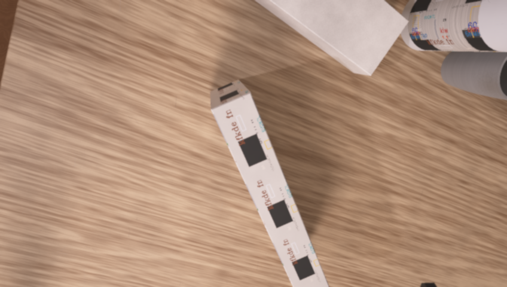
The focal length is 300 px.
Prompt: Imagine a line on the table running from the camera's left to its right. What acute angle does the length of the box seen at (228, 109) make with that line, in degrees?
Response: ~68 degrees.

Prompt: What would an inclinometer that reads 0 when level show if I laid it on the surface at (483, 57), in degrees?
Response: ~88 degrees.

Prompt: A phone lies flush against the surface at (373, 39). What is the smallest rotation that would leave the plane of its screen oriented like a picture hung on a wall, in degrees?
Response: ~90 degrees.

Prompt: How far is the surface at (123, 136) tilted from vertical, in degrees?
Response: ~90 degrees.

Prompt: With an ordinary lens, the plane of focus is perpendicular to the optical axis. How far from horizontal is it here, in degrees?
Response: ~19 degrees.

